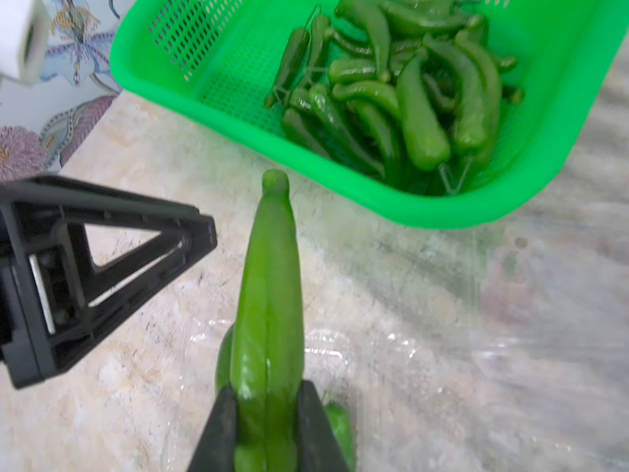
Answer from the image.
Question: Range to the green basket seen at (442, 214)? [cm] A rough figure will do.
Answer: 19

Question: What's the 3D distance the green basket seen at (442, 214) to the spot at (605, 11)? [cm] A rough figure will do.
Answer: 15

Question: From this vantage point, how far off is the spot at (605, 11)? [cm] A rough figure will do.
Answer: 21

